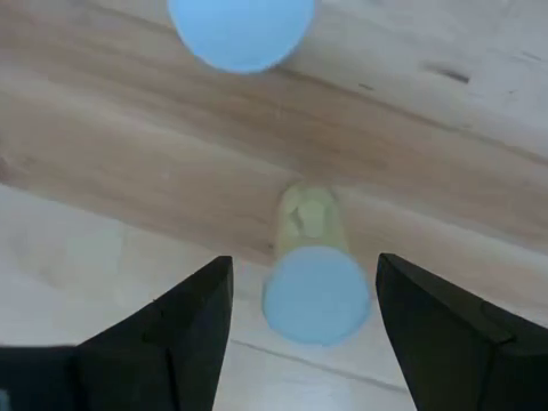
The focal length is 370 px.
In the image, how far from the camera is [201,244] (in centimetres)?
15.2

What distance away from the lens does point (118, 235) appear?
0.153 meters

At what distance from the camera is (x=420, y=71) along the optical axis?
4.80 inches

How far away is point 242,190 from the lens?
14.2 centimetres

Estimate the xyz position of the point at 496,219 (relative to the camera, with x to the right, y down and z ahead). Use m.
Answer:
(0.085, 0.006, 0.141)

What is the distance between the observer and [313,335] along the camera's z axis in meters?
0.088

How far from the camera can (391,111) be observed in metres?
0.127

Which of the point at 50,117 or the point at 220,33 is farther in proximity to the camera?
the point at 50,117

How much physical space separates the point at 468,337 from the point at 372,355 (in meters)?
0.117

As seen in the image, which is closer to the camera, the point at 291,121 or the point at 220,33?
the point at 220,33

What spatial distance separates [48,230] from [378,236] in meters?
0.136

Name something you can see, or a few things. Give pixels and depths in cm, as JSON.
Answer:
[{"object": "round white cap", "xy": [314, 284], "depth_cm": 8.4}]

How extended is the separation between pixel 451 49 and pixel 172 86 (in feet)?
0.305

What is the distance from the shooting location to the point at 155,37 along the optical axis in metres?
0.122

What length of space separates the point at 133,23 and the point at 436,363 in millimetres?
130

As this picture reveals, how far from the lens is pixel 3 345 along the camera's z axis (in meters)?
0.179

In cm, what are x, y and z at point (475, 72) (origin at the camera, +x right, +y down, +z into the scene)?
(6.6, -4.4, 12.1)
